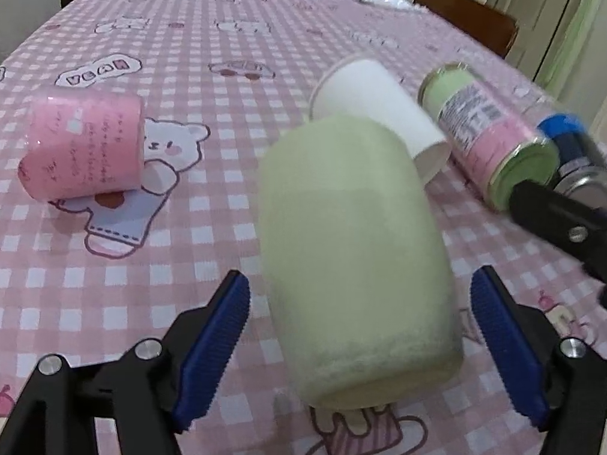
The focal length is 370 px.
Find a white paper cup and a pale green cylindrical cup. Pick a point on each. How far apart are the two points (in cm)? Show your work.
White paper cup: at (356, 86), depth ~ 24.1 cm
Pale green cylindrical cup: at (356, 270), depth ~ 10.9 cm
Difference across the image ~ 8.9 cm
Depth difference = 24.1 - 10.9 = 13.2 cm
Total distance = sqrt(difference across the image**2 + depth difference**2) = sqrt(8.9**2 + 13.2**2) = 15.9 cm
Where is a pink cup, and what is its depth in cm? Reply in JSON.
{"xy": [86, 137], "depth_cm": 15.0}
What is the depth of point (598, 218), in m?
0.101
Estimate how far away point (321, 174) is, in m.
0.135
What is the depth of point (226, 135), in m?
0.261
